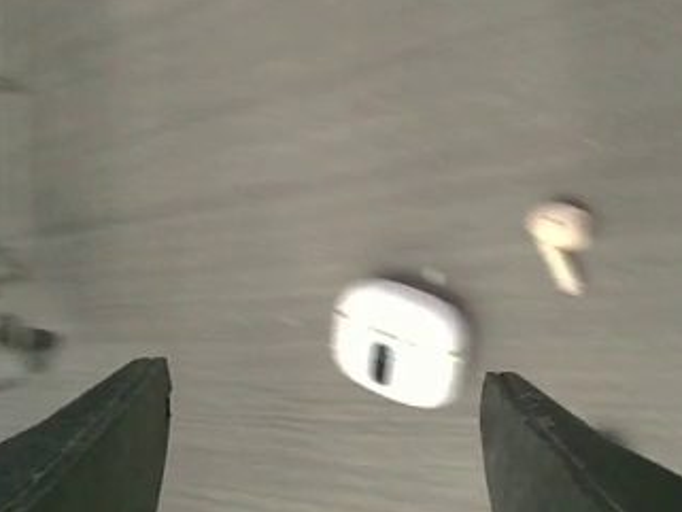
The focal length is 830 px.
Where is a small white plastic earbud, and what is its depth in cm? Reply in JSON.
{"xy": [557, 226], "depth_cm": 27.8}
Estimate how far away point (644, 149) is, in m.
0.267
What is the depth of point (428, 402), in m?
0.320
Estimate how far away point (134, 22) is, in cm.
39.6
